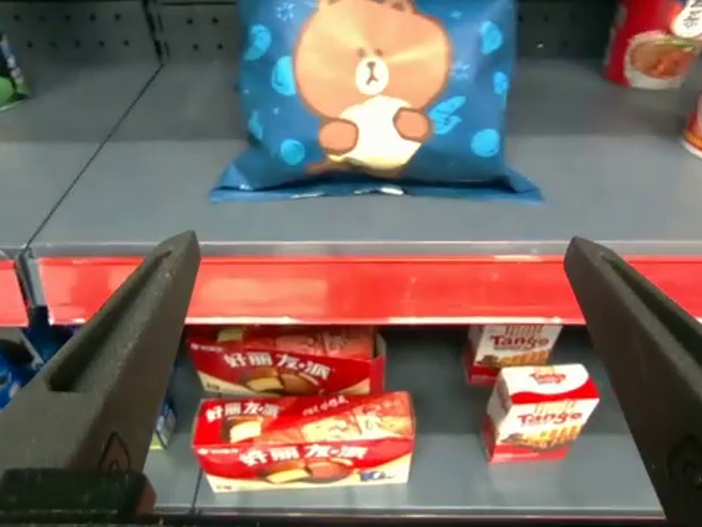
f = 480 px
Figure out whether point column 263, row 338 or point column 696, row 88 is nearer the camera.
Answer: Out of point column 696, row 88 and point column 263, row 338, closest to the camera is point column 696, row 88.
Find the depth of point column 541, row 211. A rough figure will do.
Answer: Relative to the camera, point column 541, row 211 sits at a depth of 301 millimeters.
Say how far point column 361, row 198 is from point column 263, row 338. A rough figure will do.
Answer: A straight line from point column 361, row 198 to point column 263, row 338 would be 330 millimeters long.
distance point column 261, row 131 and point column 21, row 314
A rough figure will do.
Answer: The distance of point column 261, row 131 from point column 21, row 314 is about 180 millimeters.
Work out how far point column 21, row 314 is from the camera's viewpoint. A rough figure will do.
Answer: The camera depth at point column 21, row 314 is 289 millimeters.
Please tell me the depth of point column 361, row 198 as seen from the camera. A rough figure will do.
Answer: From the viewpoint of this photo, point column 361, row 198 is 317 millimeters away.
